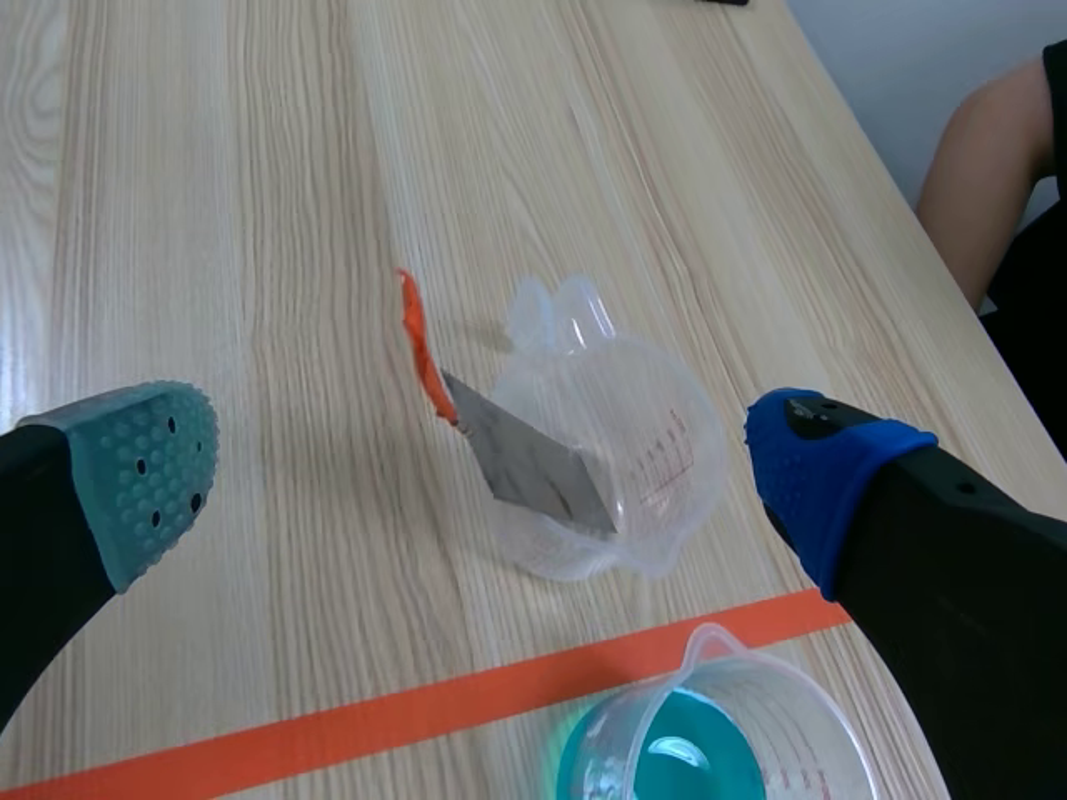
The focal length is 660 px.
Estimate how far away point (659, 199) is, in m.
0.437
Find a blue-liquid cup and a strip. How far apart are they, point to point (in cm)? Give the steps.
Blue-liquid cup: pixel (739, 725), depth ≈ 26.1 cm
Strip: pixel (275, 750), depth ≈ 24.9 cm
Offset across the image ≈ 18.3 cm
Depth offset = 26.1 - 24.9 = 1.2 cm
Distance = √(offset across the image² + depth offset²) = √(18.3² + 1.2²) = 18.3 cm
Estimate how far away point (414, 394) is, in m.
0.332
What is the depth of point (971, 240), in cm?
55.2
